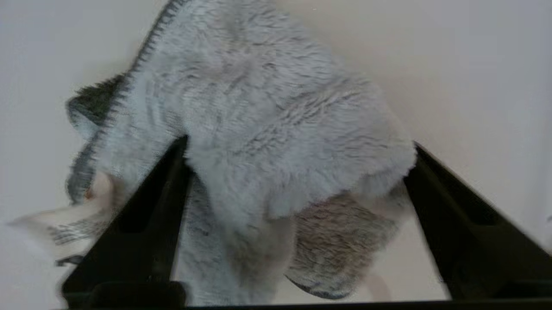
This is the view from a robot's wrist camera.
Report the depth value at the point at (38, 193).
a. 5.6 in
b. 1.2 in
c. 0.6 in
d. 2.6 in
a
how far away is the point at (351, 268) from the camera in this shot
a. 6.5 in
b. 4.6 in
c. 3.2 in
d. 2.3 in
b
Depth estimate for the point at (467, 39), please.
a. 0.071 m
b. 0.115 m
b
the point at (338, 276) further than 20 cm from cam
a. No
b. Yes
a
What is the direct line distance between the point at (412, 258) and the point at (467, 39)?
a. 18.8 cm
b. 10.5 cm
b
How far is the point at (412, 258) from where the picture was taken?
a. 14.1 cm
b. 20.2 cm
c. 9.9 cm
a
